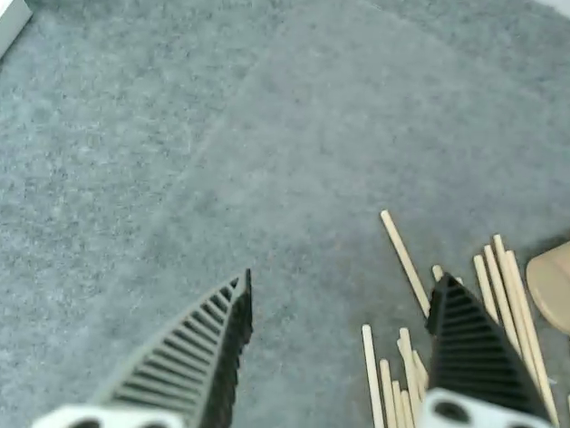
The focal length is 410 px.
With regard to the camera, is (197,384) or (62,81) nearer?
(197,384)

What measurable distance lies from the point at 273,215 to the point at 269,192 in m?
0.02

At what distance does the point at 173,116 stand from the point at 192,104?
0.02m

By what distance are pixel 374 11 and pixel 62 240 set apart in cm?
28.9

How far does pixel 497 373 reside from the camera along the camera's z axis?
84 mm

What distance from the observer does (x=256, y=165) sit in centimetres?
29.1

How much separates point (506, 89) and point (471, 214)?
11.0 centimetres

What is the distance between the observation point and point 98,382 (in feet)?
0.82

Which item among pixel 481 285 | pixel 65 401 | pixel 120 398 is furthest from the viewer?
pixel 481 285

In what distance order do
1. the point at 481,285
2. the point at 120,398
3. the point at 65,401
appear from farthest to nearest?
the point at 481,285 → the point at 65,401 → the point at 120,398

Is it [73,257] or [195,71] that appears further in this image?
[195,71]

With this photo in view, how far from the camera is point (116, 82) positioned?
295mm

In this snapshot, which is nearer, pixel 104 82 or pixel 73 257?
pixel 73 257

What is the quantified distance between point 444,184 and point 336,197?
82mm

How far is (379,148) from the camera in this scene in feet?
0.99

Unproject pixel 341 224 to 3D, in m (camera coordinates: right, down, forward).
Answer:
(0.039, 0.007, 0.287)

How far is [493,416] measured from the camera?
70 mm

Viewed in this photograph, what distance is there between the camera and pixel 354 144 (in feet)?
0.99

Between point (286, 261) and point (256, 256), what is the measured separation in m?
0.02

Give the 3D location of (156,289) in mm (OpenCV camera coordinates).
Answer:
(-83, 49, 265)

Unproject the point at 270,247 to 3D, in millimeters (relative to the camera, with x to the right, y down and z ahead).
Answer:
(-10, 23, 278)

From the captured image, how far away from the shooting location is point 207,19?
12.36 inches

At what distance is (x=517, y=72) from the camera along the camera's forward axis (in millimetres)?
332
